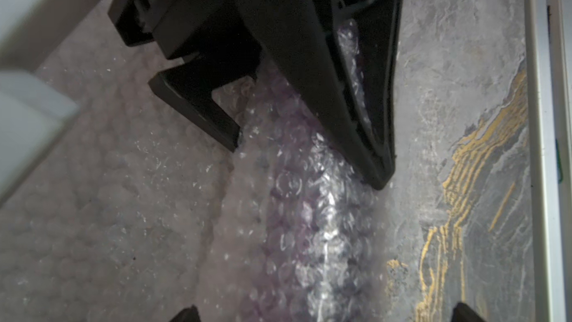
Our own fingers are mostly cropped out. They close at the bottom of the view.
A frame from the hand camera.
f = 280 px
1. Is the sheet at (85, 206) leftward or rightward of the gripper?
left
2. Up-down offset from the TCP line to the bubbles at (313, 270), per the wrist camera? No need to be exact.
up 15 mm
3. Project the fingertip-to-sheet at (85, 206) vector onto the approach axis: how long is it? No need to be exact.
63 mm
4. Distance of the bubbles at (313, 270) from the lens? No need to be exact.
93 mm
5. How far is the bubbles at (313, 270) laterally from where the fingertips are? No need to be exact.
left 4 mm
